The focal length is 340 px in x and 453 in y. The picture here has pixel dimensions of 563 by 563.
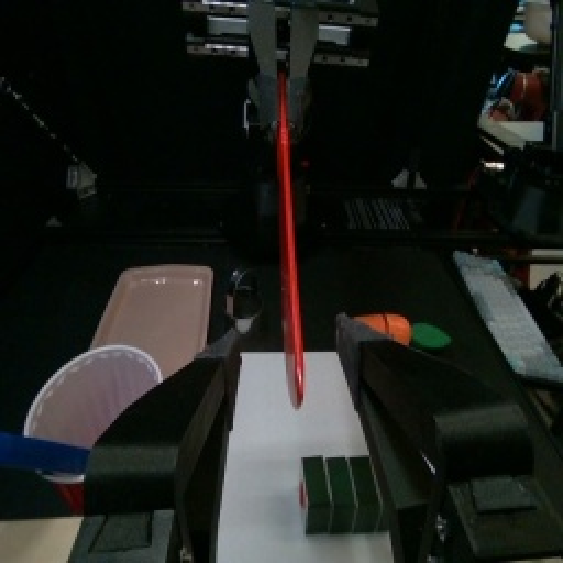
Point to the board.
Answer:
(276, 454)

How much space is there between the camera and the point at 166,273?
58.3cm

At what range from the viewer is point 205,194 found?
78.3 centimetres

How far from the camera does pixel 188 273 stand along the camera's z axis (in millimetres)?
584
